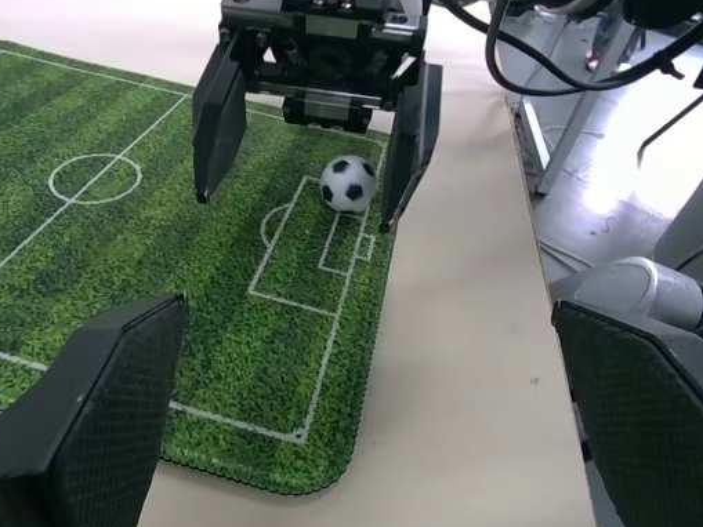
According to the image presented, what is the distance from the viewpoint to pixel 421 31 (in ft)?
0.65

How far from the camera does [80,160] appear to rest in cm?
21.5

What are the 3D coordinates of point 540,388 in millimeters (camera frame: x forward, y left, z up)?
(174, -60, -40)

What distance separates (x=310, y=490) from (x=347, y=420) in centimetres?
2.2

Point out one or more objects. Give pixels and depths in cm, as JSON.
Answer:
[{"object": "ball", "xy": [348, 181], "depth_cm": 20.9}]

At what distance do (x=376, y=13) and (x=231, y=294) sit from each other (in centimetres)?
11.0

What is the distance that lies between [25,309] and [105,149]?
3.72 inches

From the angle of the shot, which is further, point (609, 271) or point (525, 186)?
point (609, 271)

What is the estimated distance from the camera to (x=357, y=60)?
0.21 meters

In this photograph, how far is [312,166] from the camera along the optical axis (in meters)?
0.24

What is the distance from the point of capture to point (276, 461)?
0.13 meters

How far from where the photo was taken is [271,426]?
139 mm

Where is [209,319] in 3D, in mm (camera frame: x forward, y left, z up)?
(162, 43, -17)

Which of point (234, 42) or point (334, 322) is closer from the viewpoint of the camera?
point (334, 322)

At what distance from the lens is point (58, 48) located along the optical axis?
1.000 ft

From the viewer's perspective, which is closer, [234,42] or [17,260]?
[17,260]

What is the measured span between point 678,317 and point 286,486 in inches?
13.98

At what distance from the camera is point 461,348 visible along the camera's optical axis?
0.18 m
